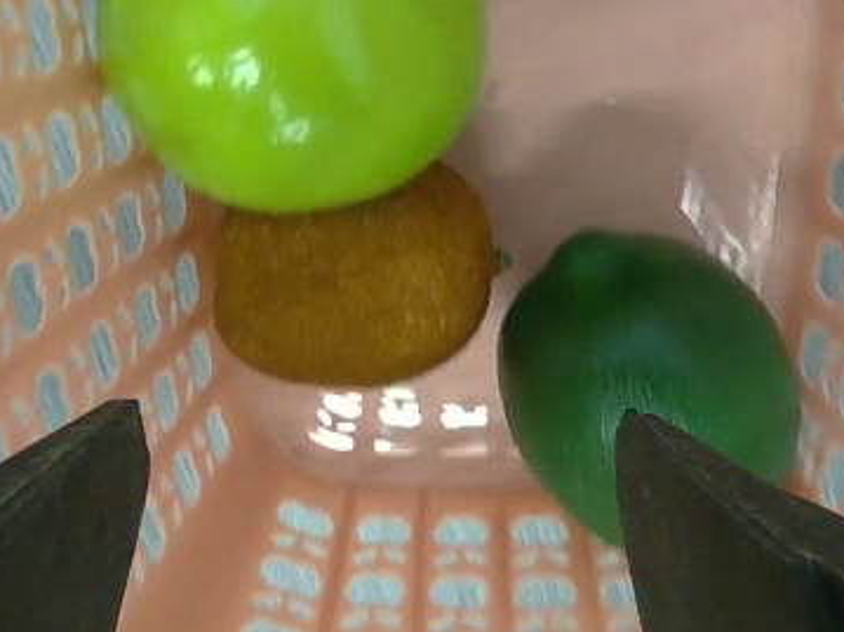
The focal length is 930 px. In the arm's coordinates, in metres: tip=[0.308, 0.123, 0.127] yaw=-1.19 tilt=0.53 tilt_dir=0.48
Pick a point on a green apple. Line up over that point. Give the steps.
Green apple: pixel (290, 5)
Spot straight below the gripper: (395, 304)
Error right in the picture ~ -0.019 m
Error up in the picture ~ 0.064 m
Picture right, in the arm's axes = (cos(yaw), sin(yaw)) = (cos(-1.19), sin(-1.19)) = (0.372, -0.928)
Picture up, in the arm's axes = (-sin(yaw), cos(yaw)) = (0.928, 0.372)
Move = error right * picture right + error up * picture up = -0.019 * (0.372, -0.928) + 0.064 * (0.928, 0.372) = (0.052, 0.041) m
New position = tip + move = (0.308, 0.123) + (0.052, 0.041) = (0.360, 0.164) m
Length of the move = sqrt(0.052**2 + 0.041**2) = 0.066 m
Lined up before moving (within 0.02 m)? 0.066 >= 0.02, so no
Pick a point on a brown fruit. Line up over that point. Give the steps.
Brown fruit: pixel (356, 276)
Spot straight below the gripper: (395, 304)
Error right in the picture ~ -0.009 m
Error up in the picture ~ 0.006 m
Picture right, in the arm's axes = (cos(yaw), sin(yaw)) = (cos(-1.19), sin(-1.19)) = (0.372, -0.928)
Picture up, in the arm's axes = (-sin(yaw), cos(yaw)) = (0.928, 0.372)
Move = error right * picture right + error up * picture up = -0.009 * (0.372, -0.928) + 0.006 * (0.928, 0.372) = (0.002, 0.011) m
New position = tip + move = (0.308, 0.123) + (0.002, 0.011) = (0.310, 0.134) m
Length of the move = sqrt(0.002**2 + 0.011**2) = 0.011 m
Lined up before moving (within 0.02 m)? 0.011 < 0.02, so yes
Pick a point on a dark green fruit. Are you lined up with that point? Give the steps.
Dark green fruit: pixel (650, 377)
Spot straight below the gripper: (395, 304)
Error right in the picture ~ 0.055 m
Error up in the picture ~ -0.010 m
Picture right, in the arm's axes = (cos(yaw), sin(yaw)) = (cos(-1.19), sin(-1.19)) = (0.372, -0.928)
Picture up, in the arm's axes = (-sin(yaw), cos(yaw)) = (0.928, 0.372)
Move = error right * picture right + error up * picture up = 0.055 * (0.372, -0.928) + (-0.010) * (0.928, 0.372) = (0.011, -0.055) m
New position = tip + move = (0.308, 0.123) + (0.011, -0.055) = (0.319, 0.068) m
Length of the move = sqrt(0.011**2 + (-0.055)**2) = 0.056 m
Lined up (within 0.02 m)? 0.056 >= 0.02, so no
